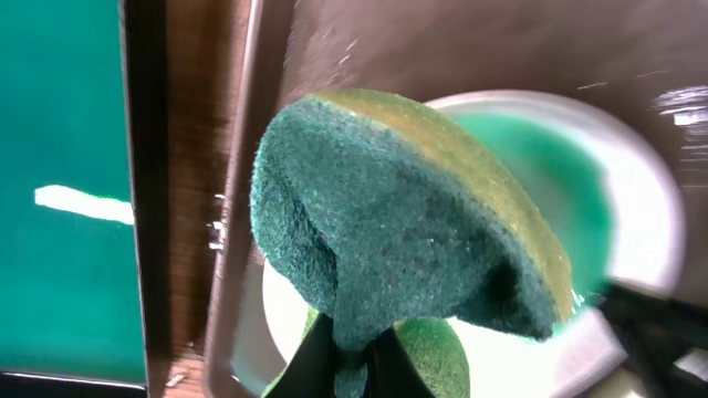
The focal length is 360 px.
Query: Does the camera see point (73, 62) from a shorter distance than point (63, 241)?
Result: Yes.
Query: Does the camera see point (533, 135) from a shorter distance than point (456, 202)?
Result: No.
Query: Does the camera see point (277, 248) from a shorter distance than point (683, 369)?
Result: Yes.
Query: How far off is point (589, 230) from whoever took this picture in m? Round it. Tell me briefly.
Result: 0.18 meters or so.
